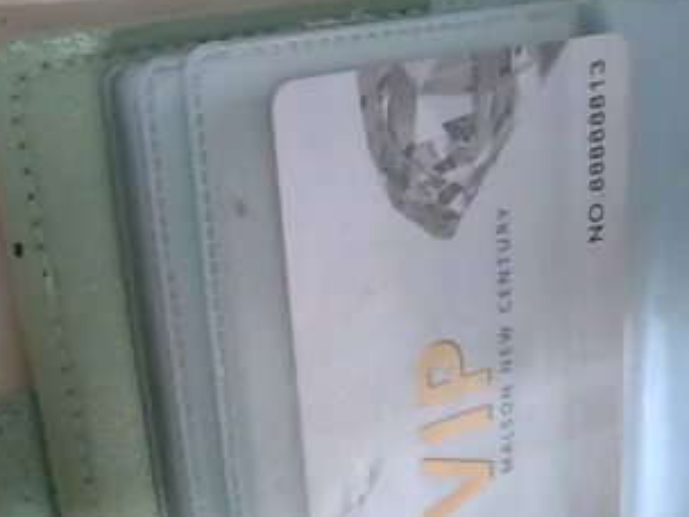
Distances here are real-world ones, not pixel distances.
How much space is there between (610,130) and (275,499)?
0.226ft

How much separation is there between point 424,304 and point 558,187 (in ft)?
0.085

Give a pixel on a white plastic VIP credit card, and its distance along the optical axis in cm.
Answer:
[452, 329], 12.4 cm

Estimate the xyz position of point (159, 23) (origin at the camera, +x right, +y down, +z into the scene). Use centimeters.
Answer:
(-2.2, -2.8, 10.4)

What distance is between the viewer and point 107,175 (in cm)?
10.3

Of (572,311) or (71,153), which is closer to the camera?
(71,153)

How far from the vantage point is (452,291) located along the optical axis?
12.3cm

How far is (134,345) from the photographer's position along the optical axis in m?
0.107

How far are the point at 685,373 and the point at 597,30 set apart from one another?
0.059 metres

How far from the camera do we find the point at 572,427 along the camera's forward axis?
0.461 feet

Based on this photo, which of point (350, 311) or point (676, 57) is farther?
point (676, 57)

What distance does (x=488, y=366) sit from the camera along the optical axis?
129mm

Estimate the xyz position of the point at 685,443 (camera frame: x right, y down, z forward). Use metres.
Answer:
(0.055, 0.030, 0.155)

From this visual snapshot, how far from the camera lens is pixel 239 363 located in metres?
0.111

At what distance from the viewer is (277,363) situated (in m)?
0.113

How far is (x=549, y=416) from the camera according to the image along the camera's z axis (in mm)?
137

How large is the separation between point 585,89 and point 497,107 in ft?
0.048
